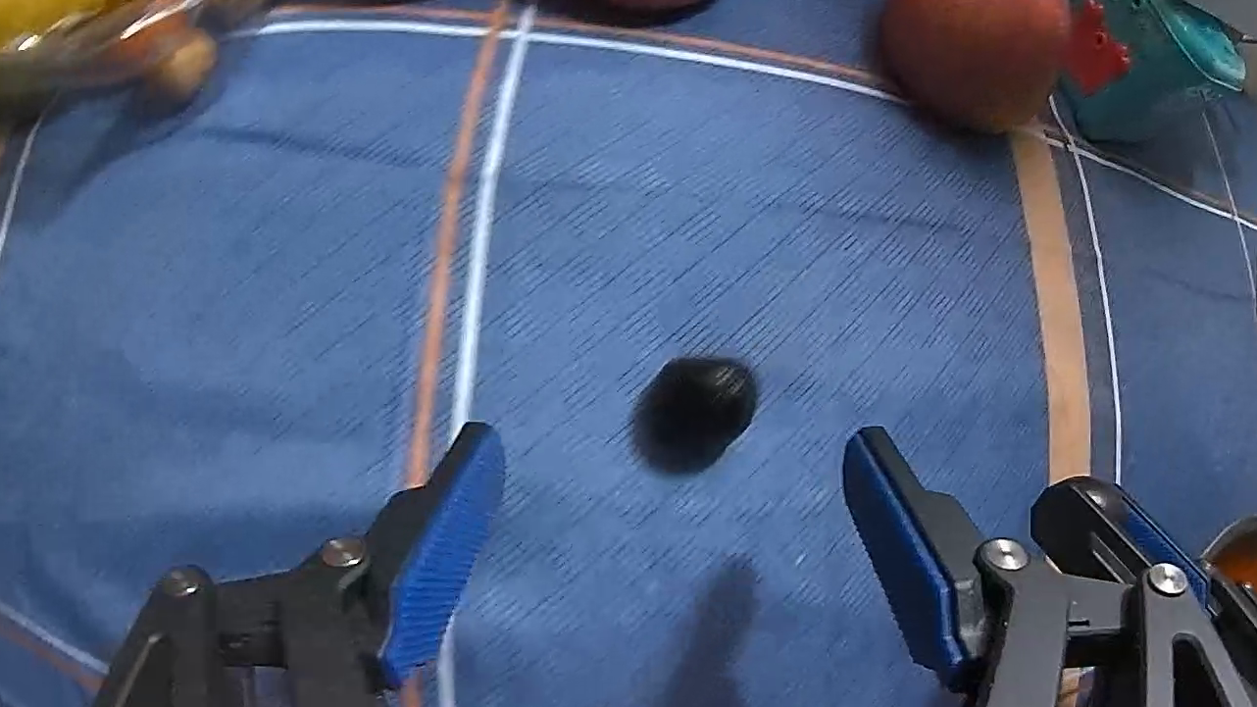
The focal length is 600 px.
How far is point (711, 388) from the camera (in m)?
0.137
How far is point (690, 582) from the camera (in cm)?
14.0
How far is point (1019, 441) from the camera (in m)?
0.172
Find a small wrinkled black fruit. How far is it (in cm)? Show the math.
Position in the image: (698, 405)
Edges: (654, 379), (731, 441)
Apparent size = √((731 − 654)² + (441 − 379)²) = 99 px
Actual size ≈ 2.5 cm
Depth = focal length × actual size / apparent size = 600 × 2.5 / 99 = 15.2 cm
